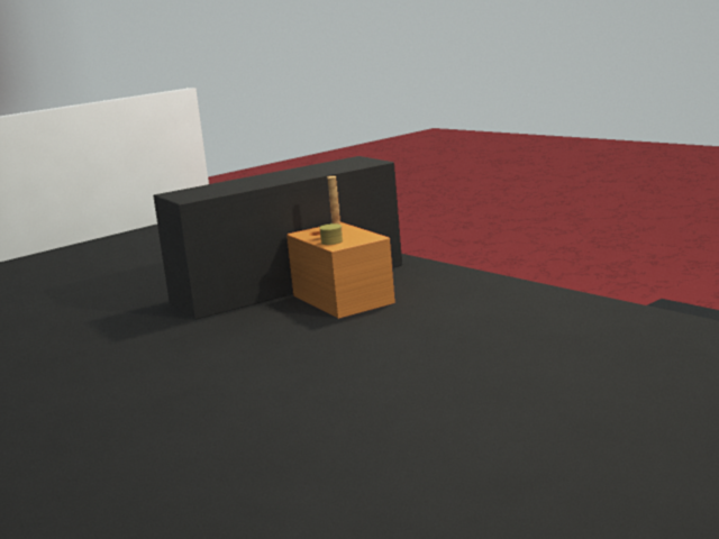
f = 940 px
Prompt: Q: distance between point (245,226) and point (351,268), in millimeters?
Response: 122

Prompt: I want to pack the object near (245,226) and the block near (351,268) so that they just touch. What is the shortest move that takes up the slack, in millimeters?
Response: 6

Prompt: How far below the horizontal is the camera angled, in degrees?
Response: 16

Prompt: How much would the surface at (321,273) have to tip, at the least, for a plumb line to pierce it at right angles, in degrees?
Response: 90

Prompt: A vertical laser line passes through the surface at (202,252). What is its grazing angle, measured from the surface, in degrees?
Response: 0

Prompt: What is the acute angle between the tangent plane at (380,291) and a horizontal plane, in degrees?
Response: 90

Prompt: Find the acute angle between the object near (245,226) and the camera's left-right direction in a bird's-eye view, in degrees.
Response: 32

